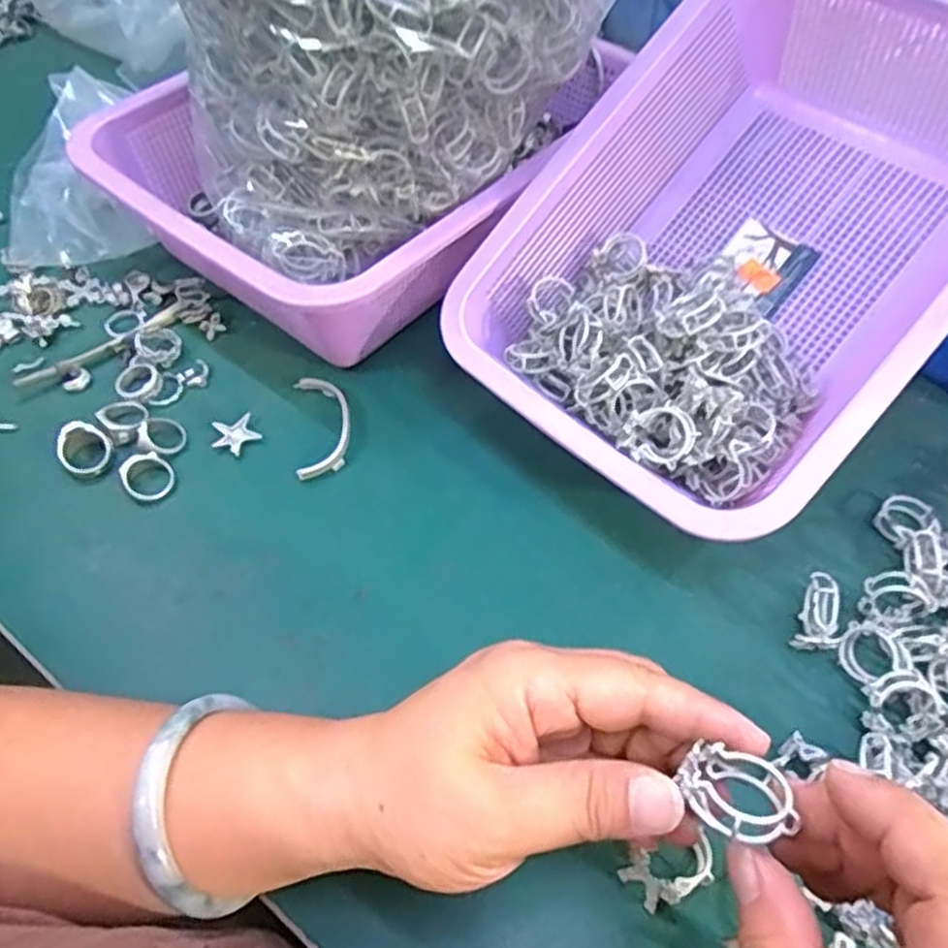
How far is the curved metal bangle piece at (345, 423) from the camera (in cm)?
39.0
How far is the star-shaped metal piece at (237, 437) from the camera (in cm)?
39.1
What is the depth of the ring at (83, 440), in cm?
37.8
